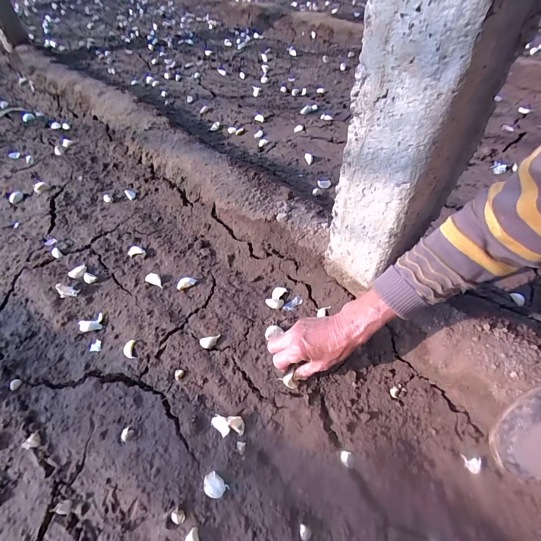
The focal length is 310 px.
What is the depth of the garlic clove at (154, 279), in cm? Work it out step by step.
Opposite edges: (144, 278), (162, 285)
True span ≈ 4.0 cm
Span in the image = √((162 − 144)² + (285 − 278)²) = 19 px
Depth = focal length × true span ÷ span in the image = 310 × 4.0 ÷ 19 = 65.3 cm
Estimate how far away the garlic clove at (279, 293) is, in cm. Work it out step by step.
Opposite edges: (271, 292), (287, 292)
True span ≈ 3.0 cm
Span in the image = 287 − 271 = 16 px
Depth = focal length × true span ÷ span in the image = 310 × 3.0 ÷ 16 = 58.1 cm
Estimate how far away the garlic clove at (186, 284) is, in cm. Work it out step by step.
Opposite edges: (176, 287), (196, 280)
True span ≈ 4.3 cm
Span in the image = √((196 − 176)² + (287 − 280)²) = 21 px
Depth = focal length × true span ÷ span in the image = 310 × 4.3 ÷ 21 = 63.5 cm
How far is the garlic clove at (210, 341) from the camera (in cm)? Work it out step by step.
Opposite edges: (199, 341), (220, 337)
True span ≈ 3.8 cm
Span in the image = √((220 − 199)² + (341 − 337)²) = 21 px
Depth = focal length × true span ÷ span in the image = 310 × 3.8 ÷ 21 = 56.1 cm
